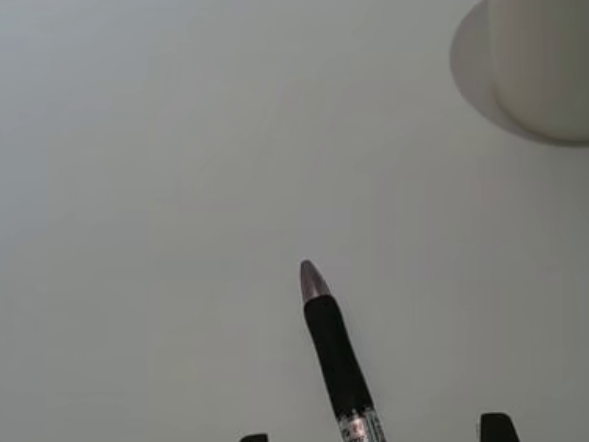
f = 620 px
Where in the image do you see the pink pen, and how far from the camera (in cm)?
This photo doesn't show any pink pen.
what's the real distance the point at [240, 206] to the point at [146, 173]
roughly 3.7cm
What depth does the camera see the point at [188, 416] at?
roughly 18.7cm
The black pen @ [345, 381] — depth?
roughly 17.9cm
